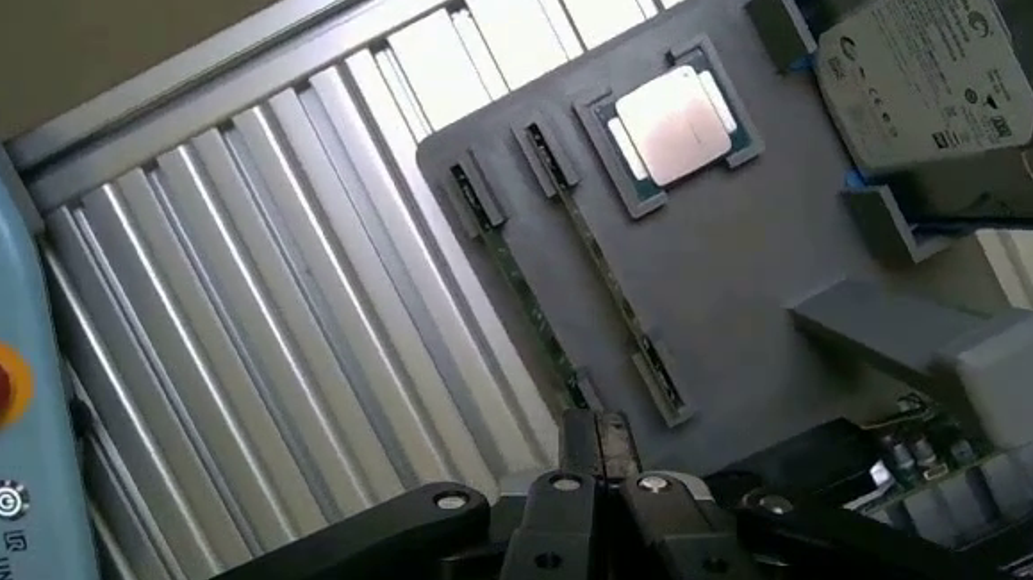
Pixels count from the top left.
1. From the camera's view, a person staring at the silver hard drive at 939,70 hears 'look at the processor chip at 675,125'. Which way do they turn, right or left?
left
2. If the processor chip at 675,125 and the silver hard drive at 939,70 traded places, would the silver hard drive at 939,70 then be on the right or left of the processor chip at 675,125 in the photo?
left
